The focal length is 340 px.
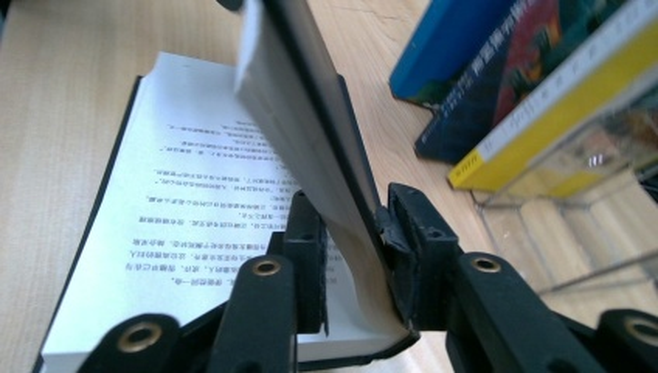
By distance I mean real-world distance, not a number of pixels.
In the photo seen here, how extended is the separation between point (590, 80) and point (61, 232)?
0.309m

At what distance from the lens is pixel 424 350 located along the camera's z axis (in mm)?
209

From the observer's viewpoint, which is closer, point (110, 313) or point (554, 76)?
point (110, 313)

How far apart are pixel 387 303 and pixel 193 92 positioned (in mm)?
207

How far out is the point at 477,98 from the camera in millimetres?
250

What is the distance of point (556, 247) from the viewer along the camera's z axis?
0.957 ft

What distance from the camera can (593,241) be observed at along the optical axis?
311 millimetres

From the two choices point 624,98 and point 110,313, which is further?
point 624,98

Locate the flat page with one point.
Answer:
(179, 202)

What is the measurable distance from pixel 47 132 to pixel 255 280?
223 millimetres

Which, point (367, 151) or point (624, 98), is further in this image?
point (367, 151)

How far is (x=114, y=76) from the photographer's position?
24.9 centimetres

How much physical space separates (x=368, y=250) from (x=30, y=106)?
25.0cm

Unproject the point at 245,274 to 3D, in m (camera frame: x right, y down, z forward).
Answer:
(-0.017, 0.018, 0.068)

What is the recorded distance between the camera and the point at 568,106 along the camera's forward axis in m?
0.210

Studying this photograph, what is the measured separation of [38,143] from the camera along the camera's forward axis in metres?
0.205

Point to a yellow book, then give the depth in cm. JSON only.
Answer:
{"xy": [559, 101], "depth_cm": 20.5}

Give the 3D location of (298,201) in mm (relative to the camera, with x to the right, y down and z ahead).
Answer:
(-9, 4, 97)

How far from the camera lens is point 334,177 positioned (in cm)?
7.4
